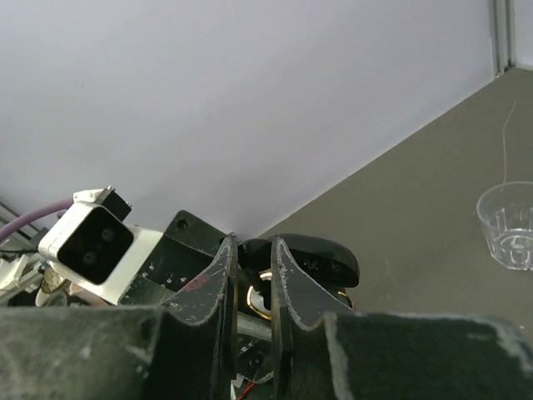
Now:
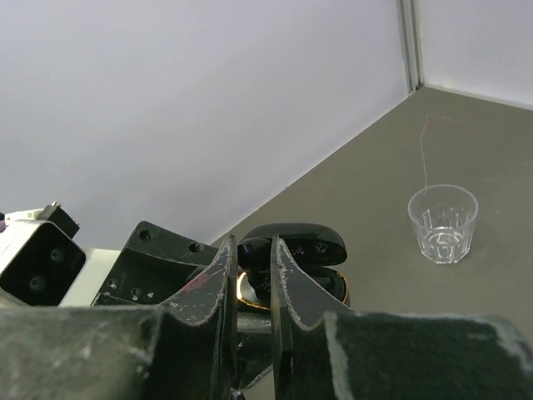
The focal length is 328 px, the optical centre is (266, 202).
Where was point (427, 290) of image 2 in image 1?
[494, 297]
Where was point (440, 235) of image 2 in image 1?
[515, 238]
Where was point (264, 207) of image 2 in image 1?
[323, 196]
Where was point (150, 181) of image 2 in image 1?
[213, 166]
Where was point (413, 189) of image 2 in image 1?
[488, 185]
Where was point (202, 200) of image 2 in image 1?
[262, 186]
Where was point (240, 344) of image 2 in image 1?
moved
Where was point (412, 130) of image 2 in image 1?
[494, 118]
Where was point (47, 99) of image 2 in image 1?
[125, 90]
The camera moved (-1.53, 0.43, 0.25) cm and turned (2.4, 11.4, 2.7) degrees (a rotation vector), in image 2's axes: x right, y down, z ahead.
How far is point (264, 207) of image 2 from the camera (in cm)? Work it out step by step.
Same point in image 1: (323, 196)
Lens distortion: small
With the camera's turn undone = (323, 196) rotated by (-2.4, -11.4, -2.7) degrees = (257, 209)
Parallax in x = 257 - 264 = -7 px, too small to triangulate
Estimated depth ≈ 71.0 cm
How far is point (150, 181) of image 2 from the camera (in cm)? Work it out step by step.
Same point in image 1: (213, 166)
Lens distortion: small
With the camera's turn undone = (213, 166) rotated by (-2.4, -11.4, -2.7) degrees = (142, 183)
Parallax in x = 142 - 150 = -8 px, too small to triangulate
Estimated depth ≈ 62.7 cm
